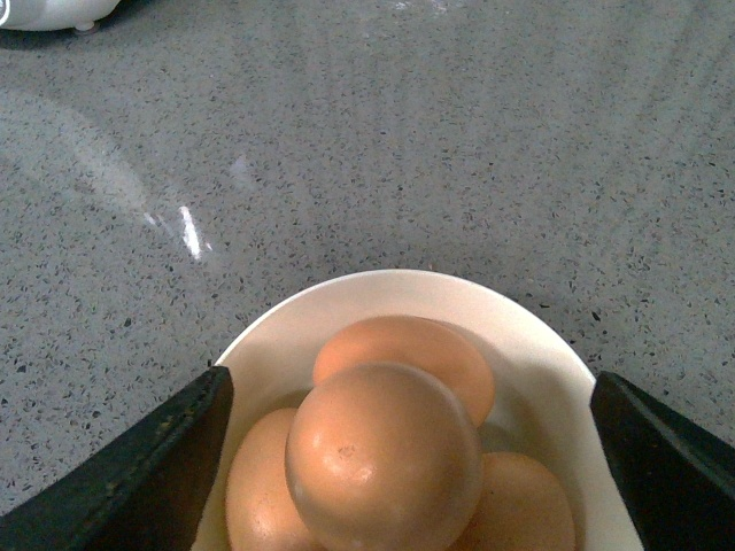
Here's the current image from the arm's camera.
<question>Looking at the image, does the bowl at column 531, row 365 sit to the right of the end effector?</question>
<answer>yes</answer>
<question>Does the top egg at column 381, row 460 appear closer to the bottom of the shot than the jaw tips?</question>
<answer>yes</answer>
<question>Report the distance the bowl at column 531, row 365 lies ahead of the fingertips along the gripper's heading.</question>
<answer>roughly 2.8 cm</answer>
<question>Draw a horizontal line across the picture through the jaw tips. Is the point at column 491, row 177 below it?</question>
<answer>no</answer>
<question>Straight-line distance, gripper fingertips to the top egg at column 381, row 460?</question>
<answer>roughly 2.1 cm</answer>
